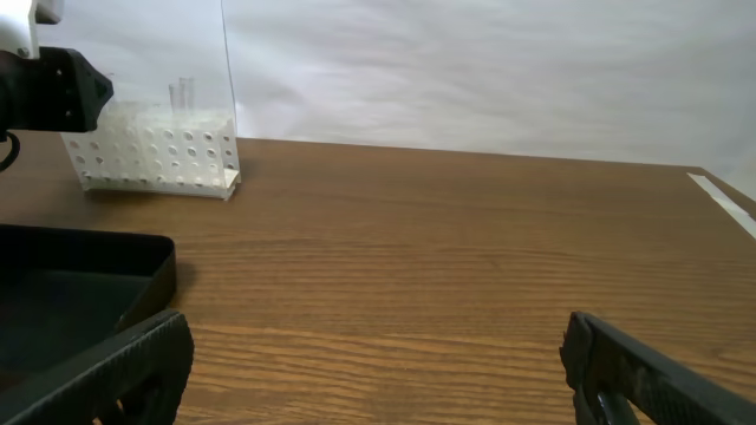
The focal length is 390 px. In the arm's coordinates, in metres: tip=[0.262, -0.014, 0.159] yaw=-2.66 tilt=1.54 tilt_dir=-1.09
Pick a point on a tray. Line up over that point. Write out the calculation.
Tray: pixel (71, 283)
Spot straight below the gripper: below the picture
Error right in the picture ~ -0.258 m
Error up in the picture ~ 0.181 m
Picture right, in the arm's axes = (cos(yaw), sin(yaw)) = (cos(-2.66), sin(-2.66)) = (-0.886, -0.463)
Picture up, in the arm's axes = (-sin(yaw), cos(yaw)) = (0.463, -0.886)
Move = error right * picture right + error up * picture up = -0.258 * (-0.886, -0.463) + 0.181 * (0.463, -0.886) = (0.312, -0.041) m
Target = tip + move = (0.262, -0.014) + (0.312, -0.041) = (0.574, -0.055) m
Distance to move = sqrt(0.312**2 + (-0.041)**2) = 0.315 m
Lined up before moving (within 0.02 m)? 0.315 >= 0.02, so no
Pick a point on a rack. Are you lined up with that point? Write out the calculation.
Rack: pixel (155, 154)
Spot straight below the gripper: below the picture
Error right in the picture ~ -0.257 m
Error up in the picture ~ 0.345 m
Picture right, in the arm's axes = (cos(yaw), sin(yaw)) = (cos(-2.66), sin(-2.66)) = (-0.886, -0.463)
Picture up, in the arm's axes = (-sin(yaw), cos(yaw)) = (0.463, -0.886)
Move = error right * picture right + error up * picture up = -0.257 * (-0.886, -0.463) + 0.345 * (0.463, -0.886) = (0.387, -0.187) m
Target = tip + move = (0.262, -0.014) + (0.387, -0.187) = (0.649, -0.201) m
Distance to move = sqrt(0.387**2 + (-0.187)**2) = 0.430 m
Lined up (within 0.02 m)? 0.430 >= 0.02, so no
